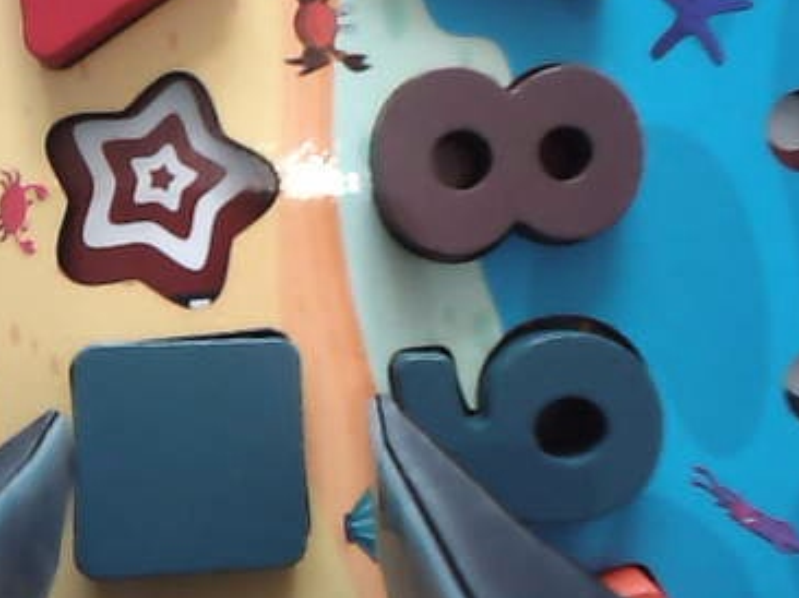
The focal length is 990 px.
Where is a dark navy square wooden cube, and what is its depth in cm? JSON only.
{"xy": [188, 424], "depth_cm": 13.3}
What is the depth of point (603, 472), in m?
0.14
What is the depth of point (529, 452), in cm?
14.3
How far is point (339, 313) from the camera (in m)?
0.15
